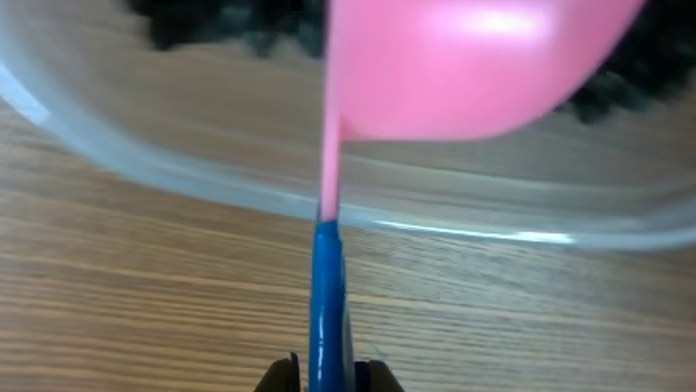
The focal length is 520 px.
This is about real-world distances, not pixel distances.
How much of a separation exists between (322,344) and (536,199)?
0.458 feet

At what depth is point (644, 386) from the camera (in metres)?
0.291

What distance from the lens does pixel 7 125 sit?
0.159 m

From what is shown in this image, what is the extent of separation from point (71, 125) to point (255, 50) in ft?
0.212

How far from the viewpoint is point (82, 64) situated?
150 mm

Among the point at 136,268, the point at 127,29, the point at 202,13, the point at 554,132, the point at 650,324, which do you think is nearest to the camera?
the point at 202,13

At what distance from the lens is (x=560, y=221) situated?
0.207 metres

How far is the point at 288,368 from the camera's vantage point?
8.7cm

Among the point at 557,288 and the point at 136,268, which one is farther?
the point at 557,288

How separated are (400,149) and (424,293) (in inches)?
3.00

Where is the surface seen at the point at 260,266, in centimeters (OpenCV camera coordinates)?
(-3.5, 2.8, 20.7)

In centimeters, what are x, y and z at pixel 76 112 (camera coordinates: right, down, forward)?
(-8.5, -2.6, 15.9)

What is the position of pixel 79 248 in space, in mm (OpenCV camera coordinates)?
(-102, 20, 193)

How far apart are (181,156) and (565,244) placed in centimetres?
15.5

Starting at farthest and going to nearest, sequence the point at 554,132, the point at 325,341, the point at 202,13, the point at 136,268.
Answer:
the point at 136,268 > the point at 554,132 > the point at 202,13 > the point at 325,341

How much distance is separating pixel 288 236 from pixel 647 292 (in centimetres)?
16.7

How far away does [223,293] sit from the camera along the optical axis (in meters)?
0.215

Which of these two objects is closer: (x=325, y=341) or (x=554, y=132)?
(x=325, y=341)

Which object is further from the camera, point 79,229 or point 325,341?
point 79,229

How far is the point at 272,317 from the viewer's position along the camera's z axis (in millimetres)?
227

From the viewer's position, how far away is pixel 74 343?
226 millimetres

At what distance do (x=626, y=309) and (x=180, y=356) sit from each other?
0.210 metres

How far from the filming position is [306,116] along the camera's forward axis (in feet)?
0.550
